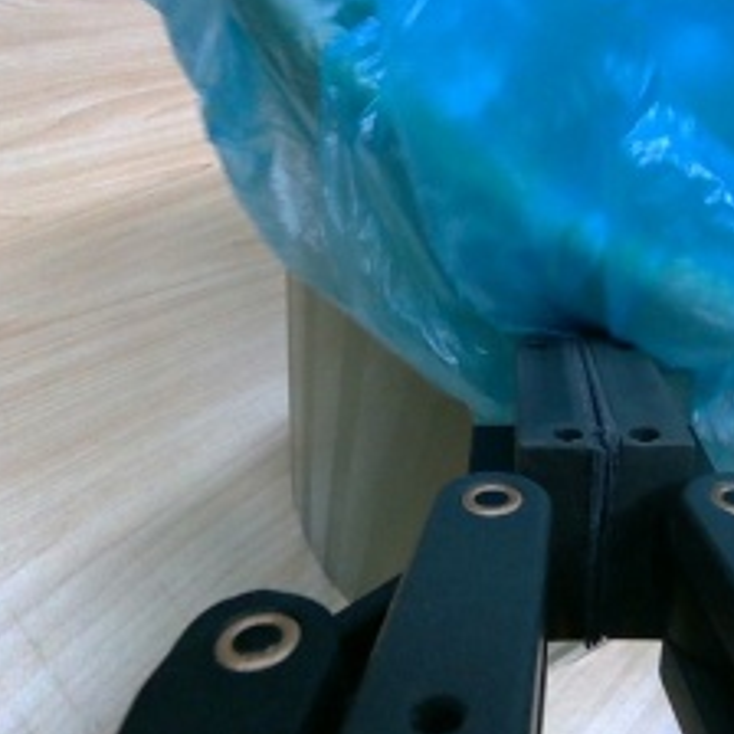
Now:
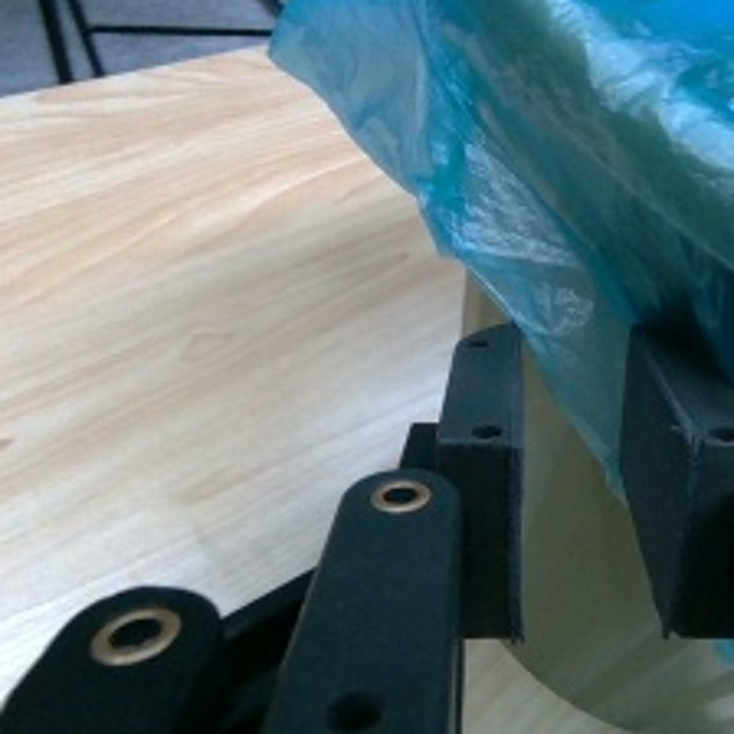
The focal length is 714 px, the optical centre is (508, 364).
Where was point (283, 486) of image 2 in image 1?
[67, 336]
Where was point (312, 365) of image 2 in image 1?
[107, 244]
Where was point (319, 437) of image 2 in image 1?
[106, 300]
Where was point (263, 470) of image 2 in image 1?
[50, 323]
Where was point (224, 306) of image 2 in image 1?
[24, 193]
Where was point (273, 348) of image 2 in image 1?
[70, 230]
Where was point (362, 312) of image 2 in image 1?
[159, 206]
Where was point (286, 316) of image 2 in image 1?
[85, 205]
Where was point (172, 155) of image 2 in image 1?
out of view
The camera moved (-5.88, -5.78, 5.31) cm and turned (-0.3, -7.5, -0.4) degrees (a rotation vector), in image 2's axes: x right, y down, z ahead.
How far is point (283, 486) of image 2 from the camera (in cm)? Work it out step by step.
In image 1: (67, 336)
Lens distortion: small
Corrected for the turn = (67, 336) rotated by (0.3, 7.5, 0.4) degrees = (187, 332)
Shift in y = 332 - 486 = -154 px
Pixels from centre = 332 - 364 = -32 px
Depth = (focal length * move down - pixels from centre * move ahead) / shift = (714 * (-5.78) - (-32) * 5.31) / (-154) = (-4126.92 - (-169.92)) / (-154) = -3957 / (-154) = 25.7 cm
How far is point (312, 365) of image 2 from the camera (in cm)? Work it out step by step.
In image 1: (107, 244)
Lens distortion: small
Corrected for the turn = (107, 244) rotated by (0.3, 7.5, 0.4) degrees = (223, 245)
Shift in y = 245 - 365 = -120 px
Pixels from centre = 245 - 364 = -119 px
Depth = (focal length * move down - pixels from centre * move ahead) / shift = (714 * (-5.78) - (-119) * 5.31) / (-120) = (-4126.92 - (-631.89)) / (-120) = -3495.03 / (-120) = 29.1 cm
